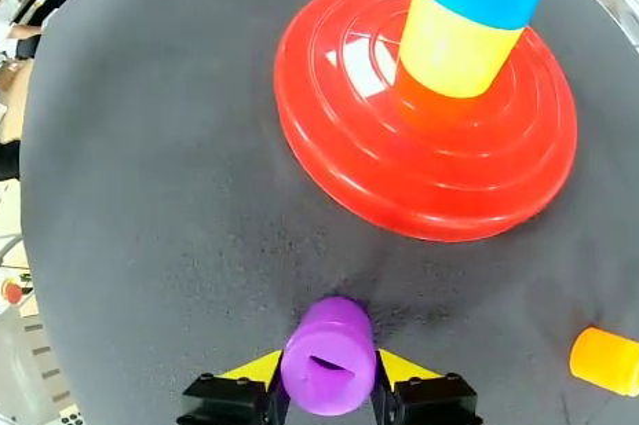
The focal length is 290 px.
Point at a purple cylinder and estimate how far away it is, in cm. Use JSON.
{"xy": [328, 356], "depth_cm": 8.4}
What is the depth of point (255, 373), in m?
0.085
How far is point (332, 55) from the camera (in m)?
0.114
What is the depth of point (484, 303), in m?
0.129
